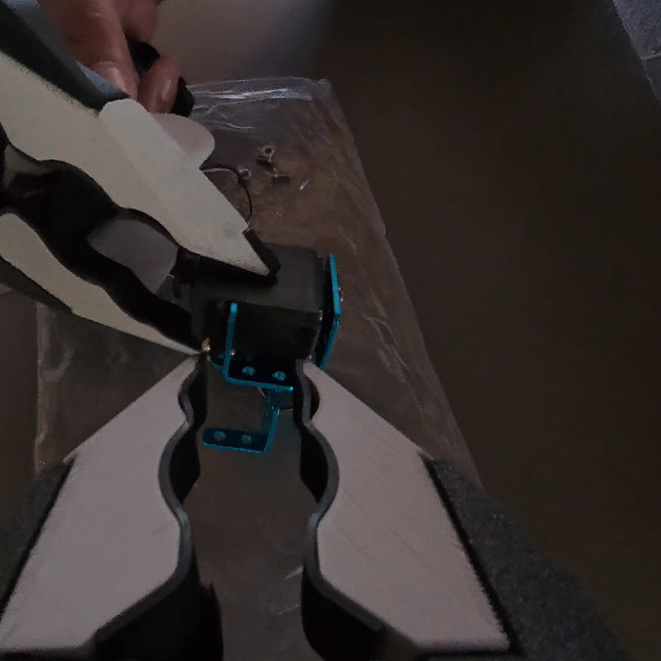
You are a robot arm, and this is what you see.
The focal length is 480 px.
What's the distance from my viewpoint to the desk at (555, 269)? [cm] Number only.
24.5
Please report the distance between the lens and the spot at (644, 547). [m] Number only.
0.182
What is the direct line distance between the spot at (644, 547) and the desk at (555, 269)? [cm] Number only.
12.2
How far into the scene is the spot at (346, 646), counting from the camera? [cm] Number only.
6.7
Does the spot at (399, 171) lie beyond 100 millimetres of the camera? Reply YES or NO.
YES
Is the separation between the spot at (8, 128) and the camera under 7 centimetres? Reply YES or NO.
NO
